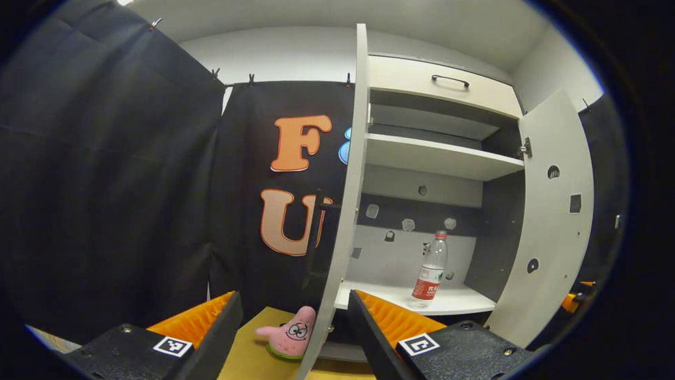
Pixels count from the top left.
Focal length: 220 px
Which is nearest the camera out of the spot at pixel <432, 144> and the spot at pixel <169, 325>?
A: the spot at pixel <432, 144>
B: the spot at pixel <169, 325>
-> B
Find the distance between the spot at pixel <419, 136> and the camera.
A: 268.7 centimeters
B: 140.9 centimeters
C: 73.9 centimeters
D: 38.7 centimeters
-> C
am i right that the spot at pixel <377, 270> is further from camera than the spot at pixel <210, 169>
A: No
B: Yes
-> A
Along the viewing direction, how far away is the spot at pixel <419, 204>?
A: 117.3 centimeters
B: 72.2 centimeters
-> B
What depth would a depth sensor at the camera report for the spot at pixel <420, 199>?
A: 114.3 centimeters
B: 179.5 centimeters
C: 72.7 centimeters
D: 282.1 centimeters
-> C
Distance, the spot at pixel <419, 136> to the spot at pixel <419, 204>?
A: 48.8 centimeters
B: 15.5 centimeters
C: 86.7 centimeters
D: 27.5 centimeters
-> D
